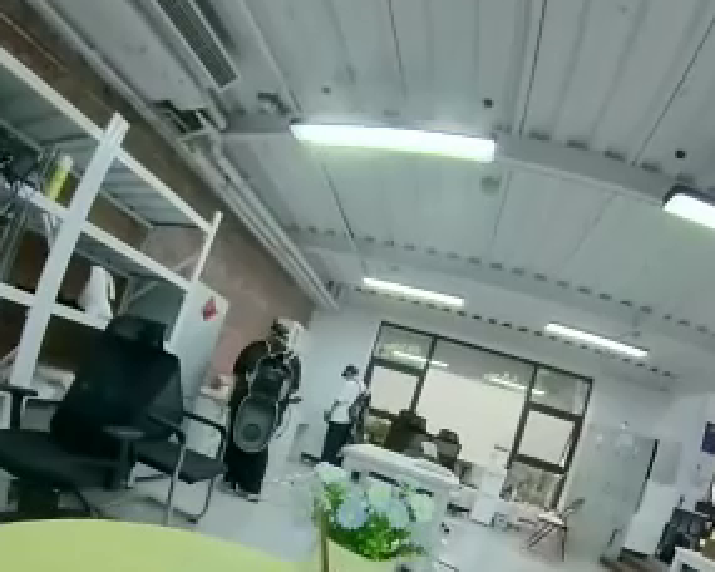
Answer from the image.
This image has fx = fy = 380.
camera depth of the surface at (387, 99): 2.69 meters
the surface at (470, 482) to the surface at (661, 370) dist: 3.48 meters
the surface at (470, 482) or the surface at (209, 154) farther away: the surface at (470, 482)
